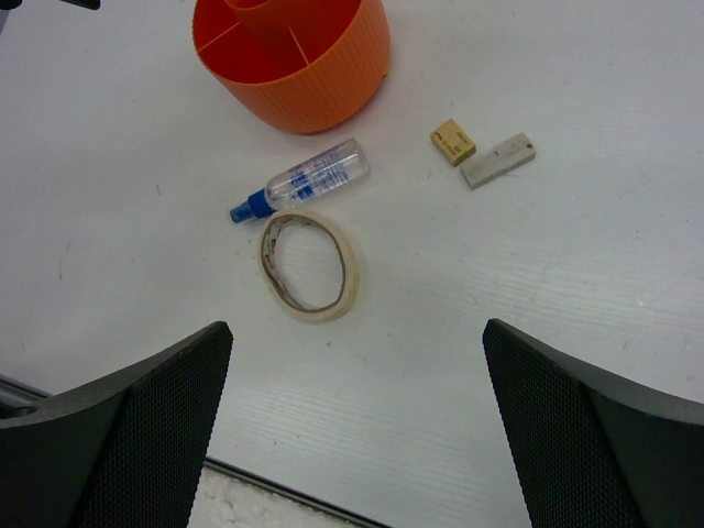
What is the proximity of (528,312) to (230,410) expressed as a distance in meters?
0.25

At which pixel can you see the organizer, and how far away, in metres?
(315, 81), 0.313 metres

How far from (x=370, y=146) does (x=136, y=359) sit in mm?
291

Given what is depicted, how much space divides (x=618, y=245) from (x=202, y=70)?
431 mm

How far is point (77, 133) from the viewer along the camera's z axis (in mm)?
498

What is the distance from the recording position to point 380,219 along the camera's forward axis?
0.36 m

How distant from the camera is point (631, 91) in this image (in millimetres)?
320

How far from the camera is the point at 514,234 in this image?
0.32 metres

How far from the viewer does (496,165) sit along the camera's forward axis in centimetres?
32.8

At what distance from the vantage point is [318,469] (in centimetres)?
32.9

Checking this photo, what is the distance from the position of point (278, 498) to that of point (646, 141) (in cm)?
38.1

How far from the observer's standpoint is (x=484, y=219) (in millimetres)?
333

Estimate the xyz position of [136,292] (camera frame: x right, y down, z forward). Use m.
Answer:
(-0.219, 0.021, 0.420)

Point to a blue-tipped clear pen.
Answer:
[312, 179]

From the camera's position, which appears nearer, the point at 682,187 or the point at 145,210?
the point at 682,187

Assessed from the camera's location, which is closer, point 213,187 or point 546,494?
point 546,494

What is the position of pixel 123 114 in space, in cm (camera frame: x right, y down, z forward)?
(-26.6, -17.5, 48.1)

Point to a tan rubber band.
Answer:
(353, 260)

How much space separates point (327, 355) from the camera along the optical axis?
0.35m

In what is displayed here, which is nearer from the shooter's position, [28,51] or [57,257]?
[57,257]
